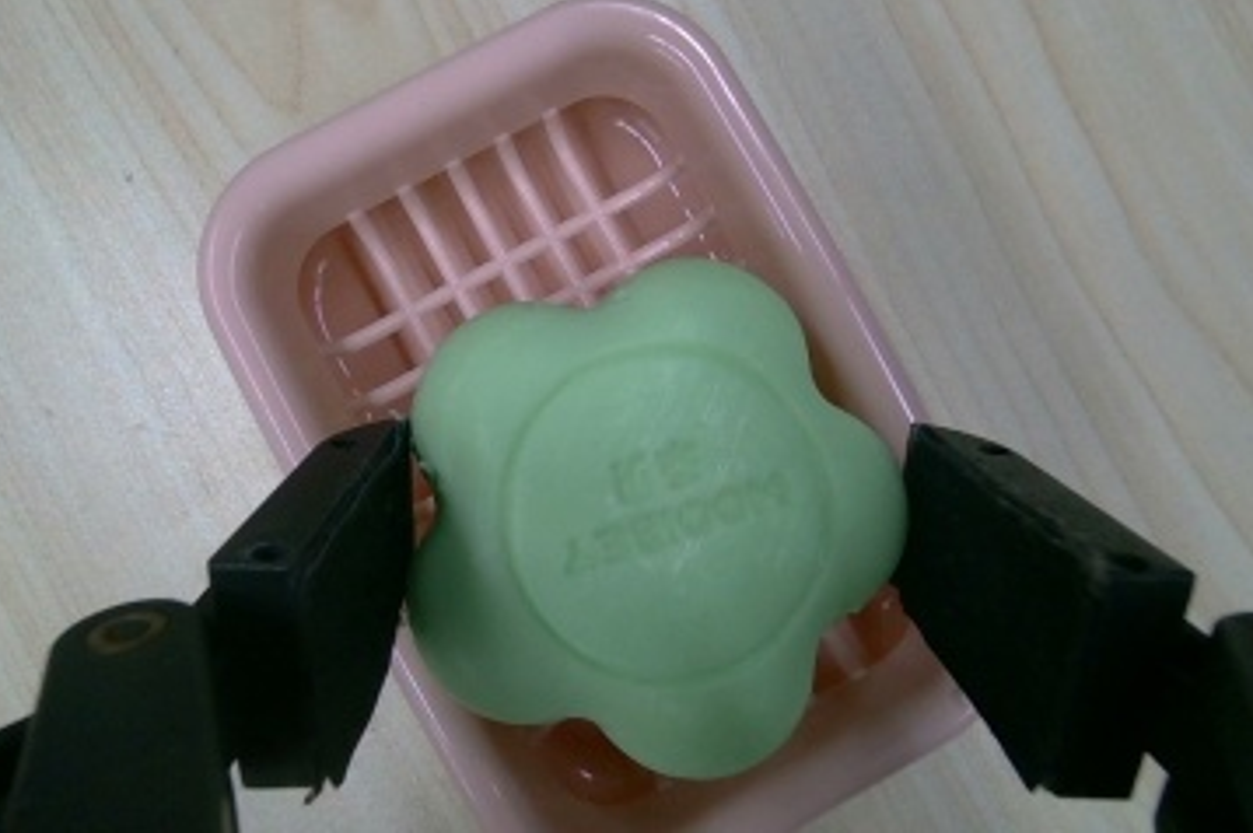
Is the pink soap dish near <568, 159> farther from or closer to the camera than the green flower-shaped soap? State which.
farther
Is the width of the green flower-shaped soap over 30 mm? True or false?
true
